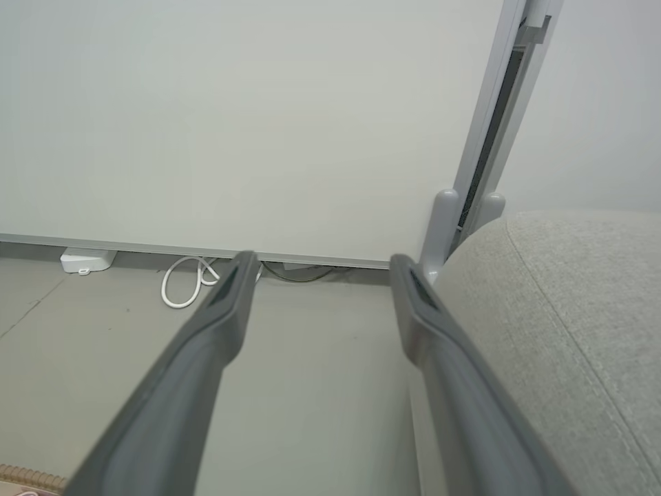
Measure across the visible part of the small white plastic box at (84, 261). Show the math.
Real size ≈ 10.2 cm
Edges: (60, 260), (111, 263)
Apparent size = sqrt((111 - 60)^2 + (263 - 260)^2) = 51 px
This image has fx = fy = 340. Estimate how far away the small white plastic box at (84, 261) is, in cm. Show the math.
Distance = focal length * real size / apparent size = 340 * 10.2 / 51 = 68.0 cm
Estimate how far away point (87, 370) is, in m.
0.53
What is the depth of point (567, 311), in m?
0.21
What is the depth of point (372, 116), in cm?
52.2
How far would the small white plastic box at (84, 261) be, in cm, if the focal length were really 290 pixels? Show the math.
Distance = focal length * real size / apparent size = 290 * 10.2 / 51 = 58.0 cm
